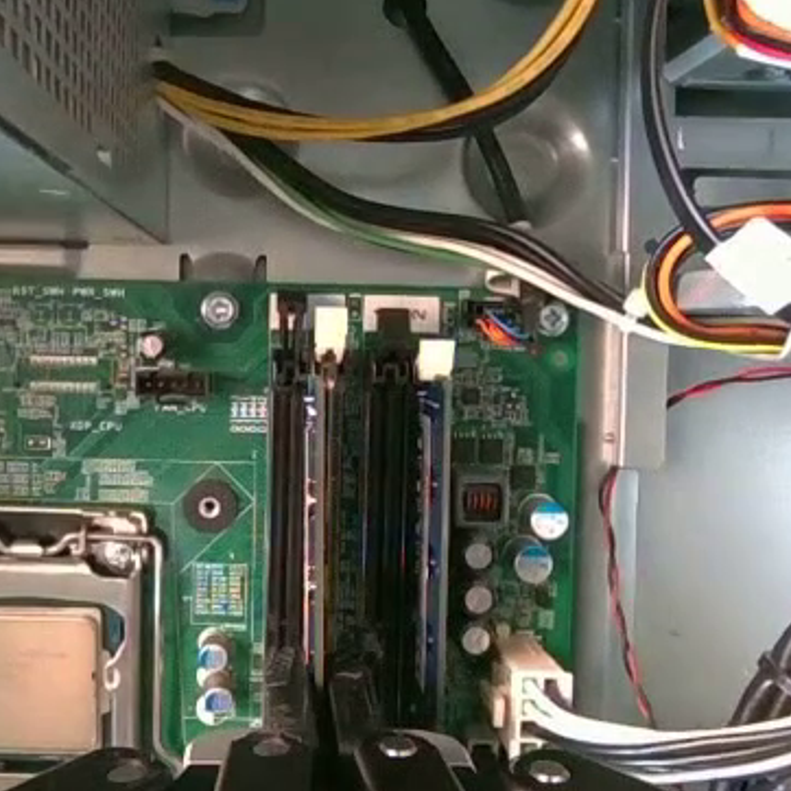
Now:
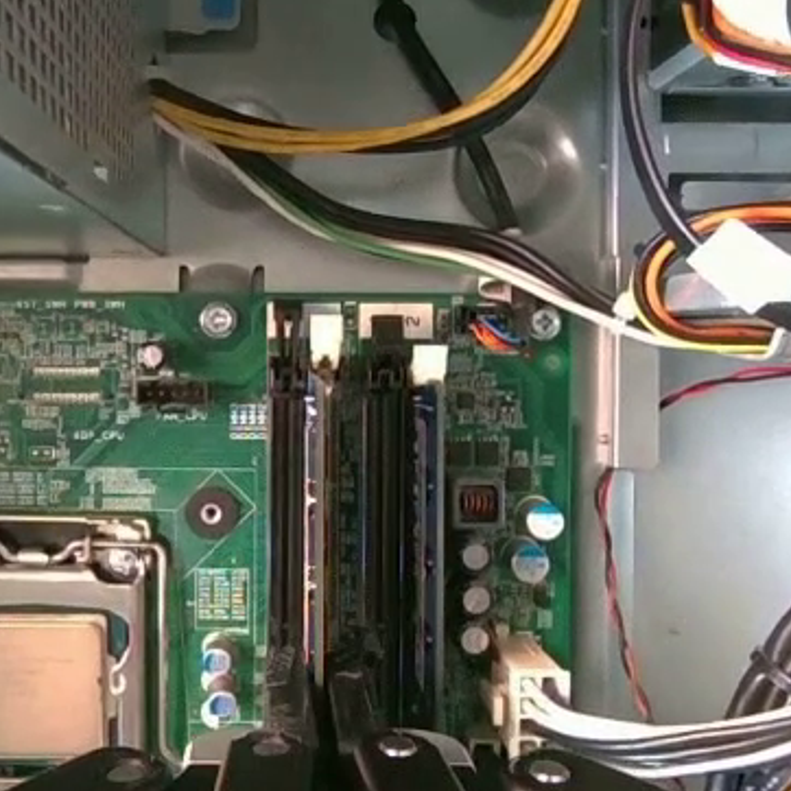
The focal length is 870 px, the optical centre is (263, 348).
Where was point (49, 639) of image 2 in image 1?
[42, 632]
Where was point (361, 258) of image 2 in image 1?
[367, 250]
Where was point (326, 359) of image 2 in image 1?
[330, 352]
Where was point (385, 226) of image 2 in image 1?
[392, 216]
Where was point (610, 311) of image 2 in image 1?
[620, 308]
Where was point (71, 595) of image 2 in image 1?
[64, 588]
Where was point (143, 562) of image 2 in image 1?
[139, 556]
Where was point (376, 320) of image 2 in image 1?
[382, 313]
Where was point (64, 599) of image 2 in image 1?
[58, 592]
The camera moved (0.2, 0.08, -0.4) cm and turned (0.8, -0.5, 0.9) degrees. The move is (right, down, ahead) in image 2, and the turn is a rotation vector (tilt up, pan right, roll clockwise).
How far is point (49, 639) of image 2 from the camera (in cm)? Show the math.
In image 1: (42, 632)
Lens distortion: small
Corrected for the turn = (42, 632) rotated by (-0.8, 0.5, -0.9) degrees = (54, 648)
Parallax in y = 648 - 639 = 9 px, too small to triangulate
Depth ≈ 19.1 cm
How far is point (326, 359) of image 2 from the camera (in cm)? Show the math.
In image 1: (330, 352)
Lens distortion: small
Corrected for the turn = (330, 352) rotated by (-0.8, 0.5, -0.9) degrees = (338, 363)
Parallax in x = 338 - 326 = 12 px
Pixels from centre = 338 - 263 = 75 px
Depth = (focal length * move right - pixels from centre * move ahead) / parallax = (870 * 0.2 - 75 * (-0.4)) / 12 = (174 - (-30)) / 12 = 204 / 12 = 17.0 cm
